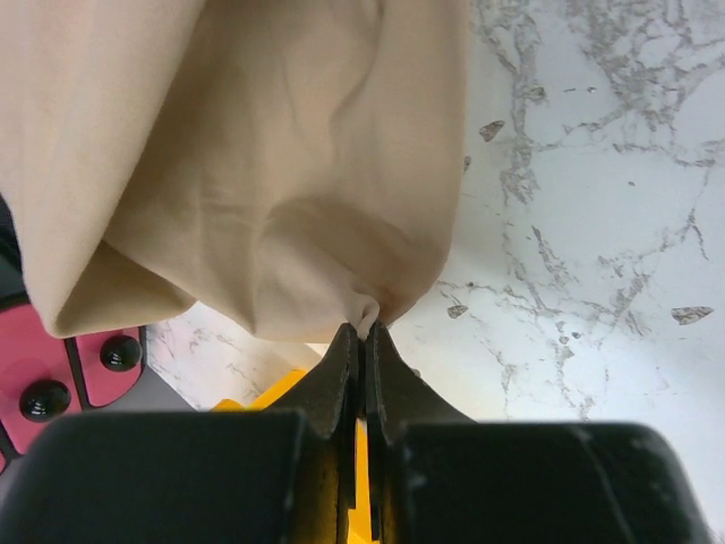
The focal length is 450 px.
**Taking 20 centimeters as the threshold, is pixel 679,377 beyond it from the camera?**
no

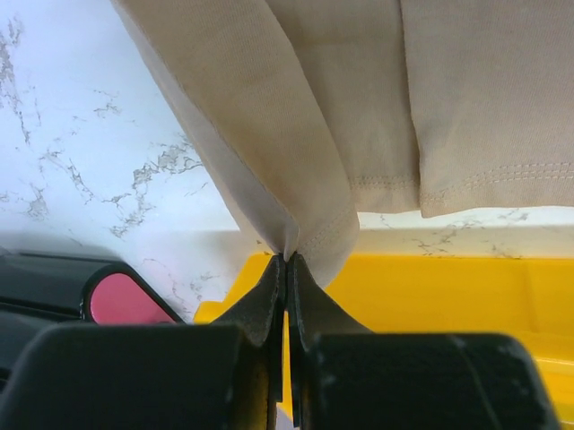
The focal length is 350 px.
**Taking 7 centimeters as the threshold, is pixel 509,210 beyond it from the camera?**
yes

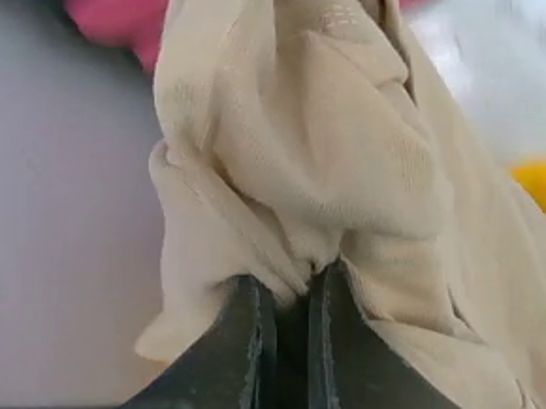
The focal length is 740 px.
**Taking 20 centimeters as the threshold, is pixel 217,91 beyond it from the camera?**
no

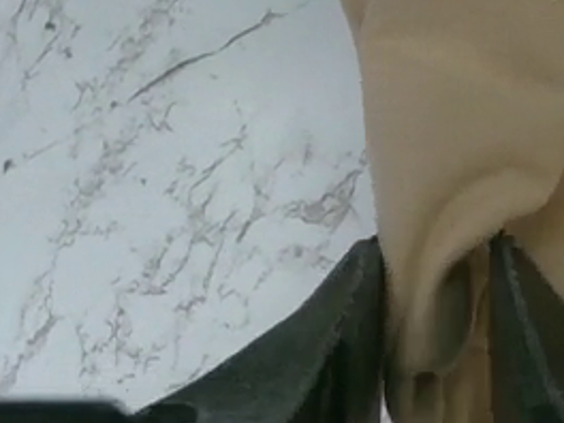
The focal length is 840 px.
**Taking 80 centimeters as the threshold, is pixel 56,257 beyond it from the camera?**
no

